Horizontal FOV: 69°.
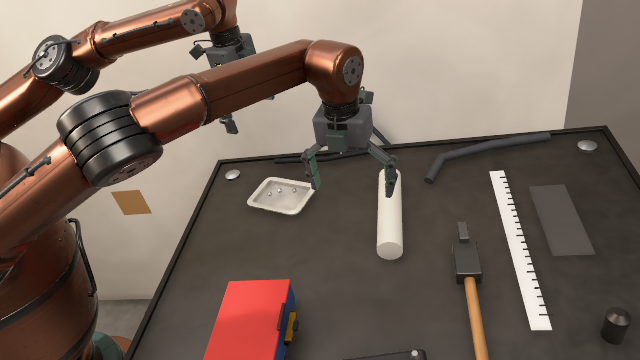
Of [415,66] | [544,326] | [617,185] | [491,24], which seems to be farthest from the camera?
[415,66]

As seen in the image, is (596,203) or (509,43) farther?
(509,43)

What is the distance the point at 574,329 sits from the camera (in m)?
0.82

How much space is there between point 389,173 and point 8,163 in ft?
2.40

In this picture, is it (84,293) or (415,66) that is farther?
(415,66)

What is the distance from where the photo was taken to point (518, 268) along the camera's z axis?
3.089ft

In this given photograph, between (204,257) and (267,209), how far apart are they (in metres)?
0.20

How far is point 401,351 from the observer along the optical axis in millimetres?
812

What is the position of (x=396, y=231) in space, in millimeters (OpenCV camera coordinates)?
(166, 112, 1020)

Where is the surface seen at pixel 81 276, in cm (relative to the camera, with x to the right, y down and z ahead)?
(-52.8, 21.4, 103.9)

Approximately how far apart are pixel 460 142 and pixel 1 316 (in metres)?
1.13

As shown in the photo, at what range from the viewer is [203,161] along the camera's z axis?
63.14 inches

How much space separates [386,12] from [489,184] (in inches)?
20.16

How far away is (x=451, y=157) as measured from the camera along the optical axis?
1.23m

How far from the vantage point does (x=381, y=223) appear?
104.8 cm

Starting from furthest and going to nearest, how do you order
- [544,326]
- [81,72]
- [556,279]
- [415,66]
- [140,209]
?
[140,209], [415,66], [81,72], [556,279], [544,326]

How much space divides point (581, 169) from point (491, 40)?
1.306ft

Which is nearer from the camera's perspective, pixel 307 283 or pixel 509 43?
pixel 307 283

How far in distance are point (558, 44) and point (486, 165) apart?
1.201ft

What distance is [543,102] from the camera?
132.3cm

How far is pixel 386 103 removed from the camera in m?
1.38

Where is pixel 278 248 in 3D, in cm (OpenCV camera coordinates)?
(-9.9, 16.3, 111.9)

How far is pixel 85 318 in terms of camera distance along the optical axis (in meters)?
1.05
